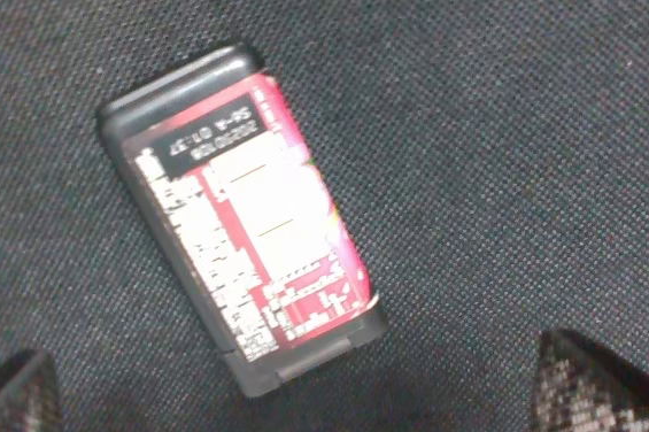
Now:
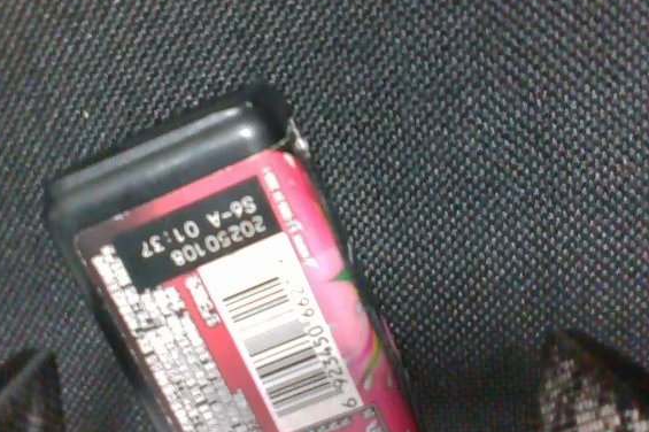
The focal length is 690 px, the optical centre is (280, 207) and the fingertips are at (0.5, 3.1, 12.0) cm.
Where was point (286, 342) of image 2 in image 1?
[273, 211]
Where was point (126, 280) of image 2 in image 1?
[160, 173]
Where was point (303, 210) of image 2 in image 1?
[281, 115]
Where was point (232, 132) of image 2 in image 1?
[230, 63]
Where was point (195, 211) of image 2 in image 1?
[208, 120]
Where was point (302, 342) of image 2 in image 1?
[284, 211]
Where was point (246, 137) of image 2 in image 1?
[240, 66]
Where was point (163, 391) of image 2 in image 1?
[188, 253]
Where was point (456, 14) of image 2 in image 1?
out of view
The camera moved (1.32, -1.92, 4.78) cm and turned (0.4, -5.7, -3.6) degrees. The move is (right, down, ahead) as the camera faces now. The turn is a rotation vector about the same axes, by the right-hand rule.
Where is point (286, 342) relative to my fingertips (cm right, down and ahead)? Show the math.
Match in image 1: (273, 211)
Lens distortion: small
Without the rotation = (273, 211) rotated by (-0.4, 5.7, 3.6) degrees = (341, 218)
Shift in y = 218 - 342 = -124 px
Pixels from centre = 218 - 207 = 11 px
Depth = (focal length * move down - pixels from centre * move ahead) / shift = (690 * (-1.92) - 11 * 4.78) / (-124) = (-1324.8 - 52.58) / (-124) = -1377.38 / (-124) = 11.1 cm
Right of the camera = (x - centre x) * depth / focal length = (286 - 280) * 11.1 / 690 = 0.1 cm
Down from the camera = (y - centre y) * depth / focal length = (342 - 207) * 11.1 / 690 = 2.2 cm
Offset = (right, down, depth) - fingertips = (0.1, 2.2, 11.1) - (0.5, 3.1, 12.0) = (-0.4, -0.9, -0.9) cm
Between the fingers? maybe
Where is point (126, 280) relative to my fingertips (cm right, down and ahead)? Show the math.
Match in image 1: (160, 173)
Lens distortion: small
Without the rotation = (160, 173) rotated by (-0.4, 5.7, 3.6) degrees = (232, 173)
Shift in y = 173 - 280 = -107 px
Pixels from centre = 173 - 207 = -34 px
Depth = (focal length * move down - pixels from centre * move ahead) / shift = (690 * (-1.92) - (-34) * 4.78) / (-107) = (-1324.8 - (-162.52)) / (-107) = -1162.28 / (-107) = 10.9 cm
Right of the camera = (x - centre x) * depth / focal length = (126 - 280) * 10.9 / 690 = -2.4 cm
Down from the camera = (y - centre y) * depth / focal length = (280 - 207) * 10.9 / 690 = 1.2 cm
Offset = (right, down, depth) - fingertips = (-2.4, 1.2, 10.9) - (0.5, 3.1, 12.0) = (-2.9, -1.9, -1.1) cm
Between the fingers? no
